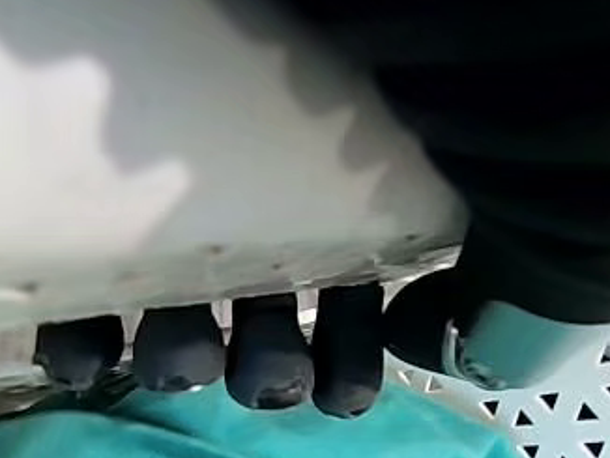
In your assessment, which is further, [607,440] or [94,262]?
[607,440]

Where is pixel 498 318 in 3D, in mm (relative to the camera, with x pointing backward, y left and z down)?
(-92, -29, 14)

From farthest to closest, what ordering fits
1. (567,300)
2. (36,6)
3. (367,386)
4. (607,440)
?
(607,440) → (367,386) → (567,300) → (36,6)

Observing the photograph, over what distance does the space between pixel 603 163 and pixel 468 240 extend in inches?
1.13

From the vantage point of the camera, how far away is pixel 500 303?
89 millimetres

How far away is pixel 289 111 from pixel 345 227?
0.017 meters

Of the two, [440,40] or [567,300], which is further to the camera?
[567,300]

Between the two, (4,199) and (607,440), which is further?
(607,440)

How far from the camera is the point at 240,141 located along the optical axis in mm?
64

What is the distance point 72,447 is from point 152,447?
18mm

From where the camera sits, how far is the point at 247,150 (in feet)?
0.212

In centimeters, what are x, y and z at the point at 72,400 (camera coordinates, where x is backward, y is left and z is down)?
(-13.2, 5.6, 4.1)

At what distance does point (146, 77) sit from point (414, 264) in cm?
6.3

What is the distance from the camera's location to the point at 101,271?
63 mm

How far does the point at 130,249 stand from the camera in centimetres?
6.0

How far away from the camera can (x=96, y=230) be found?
5.7 centimetres

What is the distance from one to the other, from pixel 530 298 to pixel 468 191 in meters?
0.021

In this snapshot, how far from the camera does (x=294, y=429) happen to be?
148 mm

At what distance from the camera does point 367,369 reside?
0.111 metres

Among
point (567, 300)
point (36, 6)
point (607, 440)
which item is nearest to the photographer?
point (36, 6)

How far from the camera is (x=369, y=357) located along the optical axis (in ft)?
0.365

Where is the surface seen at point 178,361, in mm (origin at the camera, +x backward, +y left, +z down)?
(-96, 21, 22)
